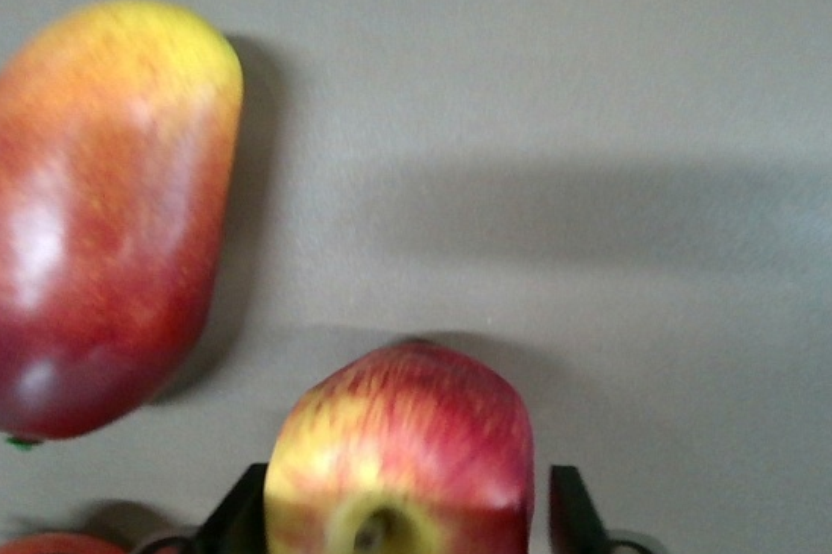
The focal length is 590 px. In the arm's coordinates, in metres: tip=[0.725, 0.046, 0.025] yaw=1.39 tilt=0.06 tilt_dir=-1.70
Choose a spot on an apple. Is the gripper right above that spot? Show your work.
Apple: at (401, 446)
Where the gripper would land: (412, 508)
Error right in the picture: about 0.003 m
Error up in the picture: about 0.032 m
Picture right, in the arm's axes = (cos(yaw), sin(yaw)) = (cos(1.39), sin(1.39)) = (0.180, 0.984)
Picture up, in the arm's axes = (-sin(yaw), cos(yaw)) = (-0.984, 0.180)
Move = error right * picture right + error up * picture up = 0.003 * (0.180, 0.984) + 0.032 * (-0.984, 0.180) = (-0.031, 0.009) m
New position = tip + move = (0.725, 0.046) + (-0.031, 0.009) = (0.694, 0.055) m
Length of the move = sqrt((-0.031)^2 + 0.009^2) = 0.032 m
Lined up (within 0.02 m)? 0.032 >= 0.02, so no
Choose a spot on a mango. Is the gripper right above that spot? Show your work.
Mango: at (88, 219)
Where the gripper would land: (412, 508)
Error right in the picture: about -0.068 m
Error up in the picture: about 0.082 m
Picture right, in the arm's axes = (cos(yaw), sin(yaw)) = (cos(1.39), sin(1.39)) = (0.180, 0.984)
Picture up, in the arm's axes = (-sin(yaw), cos(yaw)) = (-0.984, 0.180)
Move = error right * picture right + error up * picture up = -0.068 * (0.180, 0.984) + 0.082 * (-0.984, 0.180) = (-0.093, -0.052) m
New position = tip + move = (0.725, 0.046) + (-0.093, -0.052) = (0.632, -0.006) m
Length of the move = sqrt((-0.093)^2 + (-0.052)^2) = 0.107 m
Lined up (within 0.02 m)? 0.107 >= 0.02, so no
